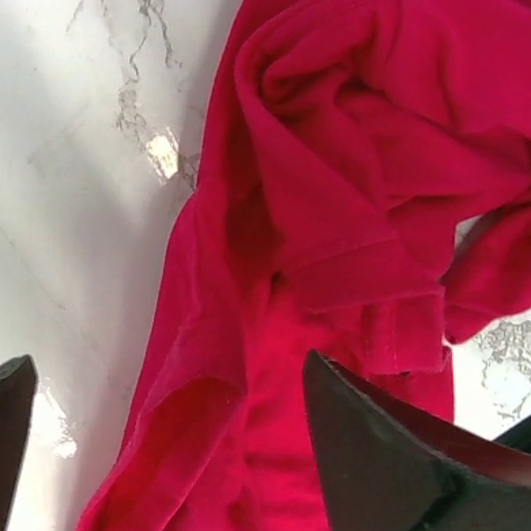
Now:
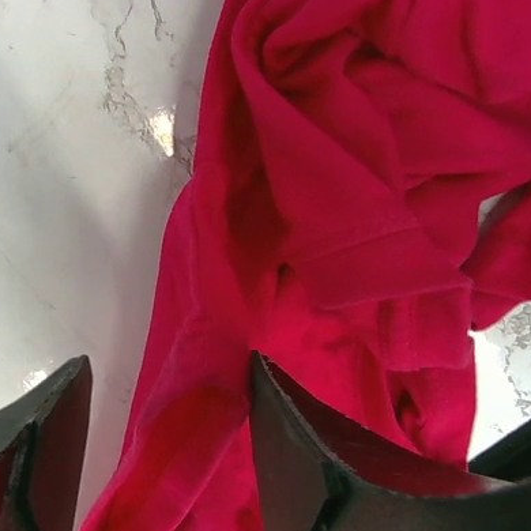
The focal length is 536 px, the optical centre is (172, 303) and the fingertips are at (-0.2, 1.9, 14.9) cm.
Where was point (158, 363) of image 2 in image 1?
[161, 359]
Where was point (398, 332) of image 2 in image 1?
[379, 337]
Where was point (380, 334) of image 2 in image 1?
[363, 338]
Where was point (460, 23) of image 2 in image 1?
[436, 62]
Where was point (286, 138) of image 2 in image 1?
[281, 158]
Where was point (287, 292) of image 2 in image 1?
[279, 299]
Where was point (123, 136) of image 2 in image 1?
[133, 153]
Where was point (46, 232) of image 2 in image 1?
[60, 237]
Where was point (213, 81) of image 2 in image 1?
[217, 105]
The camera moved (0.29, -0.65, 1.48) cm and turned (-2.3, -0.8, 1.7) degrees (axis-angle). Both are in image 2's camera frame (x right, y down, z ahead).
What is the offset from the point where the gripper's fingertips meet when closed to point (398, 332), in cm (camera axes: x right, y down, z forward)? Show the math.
Match in image 1: (379, 337)
Lens distortion: small
Without the rotation = (379, 337) rotated by (2.3, 0.8, -1.7) degrees = (388, 309)
Shift in y = 309 − 332 = -23 px
Pixels from centre = 309 − 303 = 6 px
Depth = (focal length × move down − pixels from centre × move ahead) ÷ shift = (536 × (-0.65) − 6 × 1.48) ÷ (-23) = (-348.4 − 8.88) ÷ (-23) = -357.28 ÷ (-23) = 15.5 cm
Right of the camera = (x − centre x) × depth ÷ focal length = (398 − 172) × 15.5 ÷ 536 = 6.5 cm
Down from the camera = (y − centre y) × depth ÷ focal length = (332 − 303) × 15.5 ÷ 536 = 0.8 cm
Offset = (right, down, depth) − fingertips = (6.5, 0.8, 15.5) − (-0.2, 1.9, 14.9) = (6.7, -1.1, 0.6) cm
Between the fingers? no
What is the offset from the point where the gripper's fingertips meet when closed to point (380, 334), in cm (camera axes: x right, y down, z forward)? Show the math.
Match in image 1: (363, 338)
Lens distortion: small
Without the rotation = (363, 338) rotated by (2.3, 0.8, -1.7) degrees = (372, 311)
Shift in y = 311 − 334 = -23 px
Pixels from centre = 311 − 303 = 8 px
Depth = (focal length × move down − pixels from centre × move ahead) ÷ shift = (536 × (-0.65) − 8 × 1.48) ÷ (-23) = (-348.4 − 11.84) ÷ (-23) = -360.24 ÷ (-23) = 15.7 cm
Right of the camera = (x − centre x) × depth ÷ focal length = (380 − 172) × 15.7 ÷ 536 = 6.1 cm
Down from the camera = (y − centre y) × depth ÷ focal length = (334 − 303) × 15.7 ÷ 536 = 0.9 cm
Offset = (right, down, depth) − fingertips = (6.1, 0.9, 15.7) − (-0.2, 1.9, 14.9) = (6.3, -1.0, 0.8) cm
Between the fingers? no
